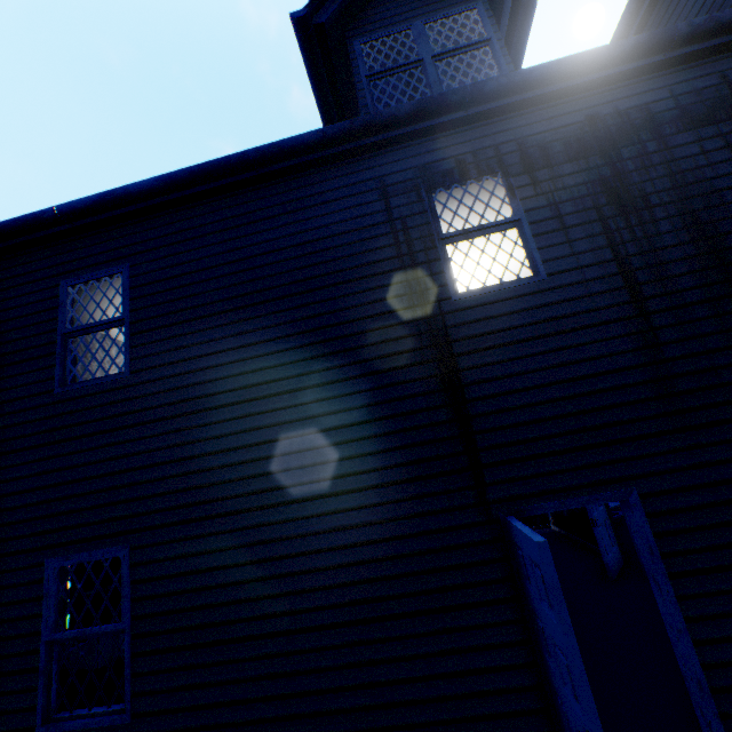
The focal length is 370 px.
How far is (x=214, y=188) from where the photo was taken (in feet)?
15.9

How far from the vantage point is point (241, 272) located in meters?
4.61

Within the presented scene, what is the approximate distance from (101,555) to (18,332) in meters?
3.23

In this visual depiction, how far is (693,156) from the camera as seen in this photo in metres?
4.07

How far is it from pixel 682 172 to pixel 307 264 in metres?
4.33

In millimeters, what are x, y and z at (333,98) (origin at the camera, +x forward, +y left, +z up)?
(6102, 543, 4452)

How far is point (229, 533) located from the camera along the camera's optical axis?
12.6ft

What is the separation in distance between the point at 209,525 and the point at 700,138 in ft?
22.6

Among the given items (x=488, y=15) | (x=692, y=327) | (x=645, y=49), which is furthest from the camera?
(x=488, y=15)

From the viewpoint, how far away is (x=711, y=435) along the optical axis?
3377mm

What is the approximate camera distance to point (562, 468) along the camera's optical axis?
3.50m

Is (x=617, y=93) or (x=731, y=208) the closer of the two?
(x=731, y=208)

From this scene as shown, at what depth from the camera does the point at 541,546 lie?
2.40 m

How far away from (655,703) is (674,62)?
23.5 ft

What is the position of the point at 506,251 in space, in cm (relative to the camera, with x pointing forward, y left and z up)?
(773, -296, 243)

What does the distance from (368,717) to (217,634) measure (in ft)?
5.26

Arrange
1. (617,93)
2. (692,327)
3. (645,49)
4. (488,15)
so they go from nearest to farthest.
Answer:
(692,327) → (645,49) → (617,93) → (488,15)

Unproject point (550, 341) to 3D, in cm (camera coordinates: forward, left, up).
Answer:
(381, -192, 26)

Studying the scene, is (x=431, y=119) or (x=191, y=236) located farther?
(x=191, y=236)

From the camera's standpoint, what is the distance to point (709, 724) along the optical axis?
2.88 meters

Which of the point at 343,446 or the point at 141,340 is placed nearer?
the point at 343,446

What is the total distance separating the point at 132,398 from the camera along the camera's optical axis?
441 cm

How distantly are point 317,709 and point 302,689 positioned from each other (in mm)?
207
